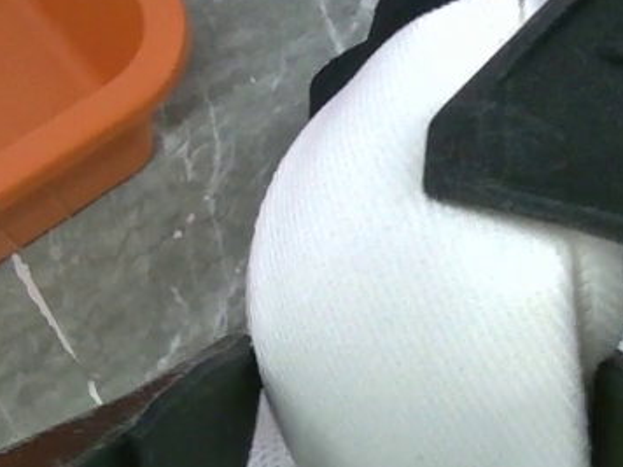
**Question:** Who's farther from the camera here, the spot at pixel (513, 186) or the spot at pixel (4, 310)? Tell me briefly.
**Answer:** I'd go with the spot at pixel (4, 310).

**Question:** Range to the spot at pixel (298, 125)? I need it in inches. Tell me briefly.
**Answer:** Somewhere near 16.5 inches.

**Question:** Give the 3D distance separating the spot at pixel (270, 303) and the spot at pixel (198, 163). I need it in inches. Tell me briefly.
**Answer:** roughly 11.1 inches

**Question:** How far off is the spot at pixel (270, 303) from whoever took this picture? I need it in inches. Tell me briefly.
**Answer:** The camera is 5.4 inches from the spot at pixel (270, 303).

**Question:** Find which of the spot at pixel (359, 460) and the spot at pixel (615, 228) lies farther from the camera. Tell me briefly.
**Answer:** The spot at pixel (359, 460) sits farther back.

